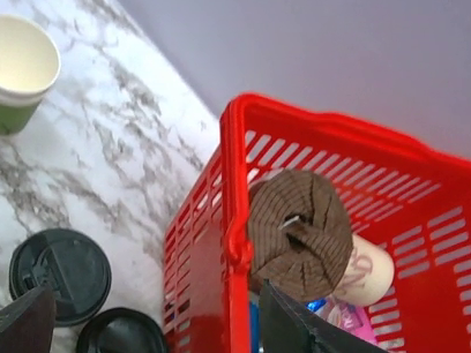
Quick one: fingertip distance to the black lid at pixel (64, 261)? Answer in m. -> That's about 0.266 m.
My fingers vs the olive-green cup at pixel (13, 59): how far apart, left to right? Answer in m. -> Roughly 0.150 m left.
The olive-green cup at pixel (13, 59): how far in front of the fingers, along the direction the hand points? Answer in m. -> Approx. 0.340 m.
